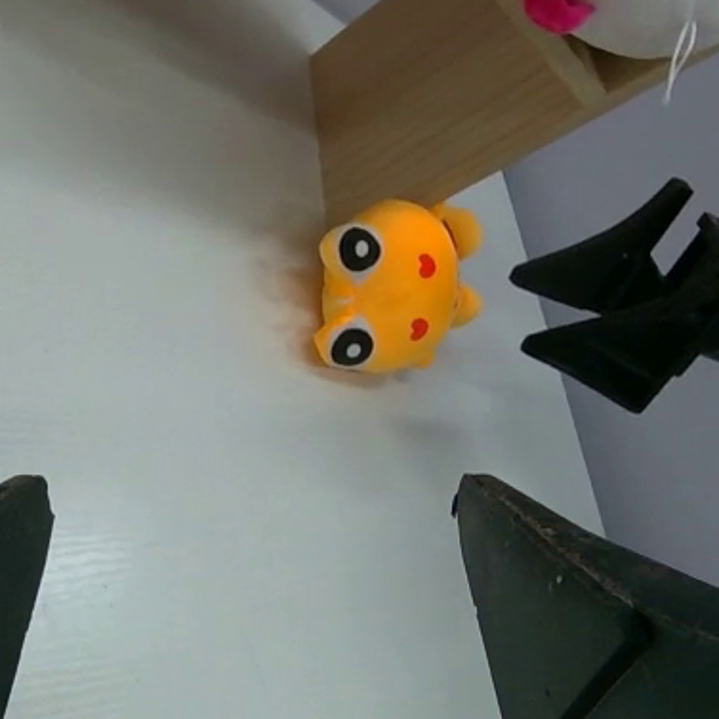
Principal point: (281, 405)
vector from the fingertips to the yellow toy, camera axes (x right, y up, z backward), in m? (0.080, 0.087, -0.326)
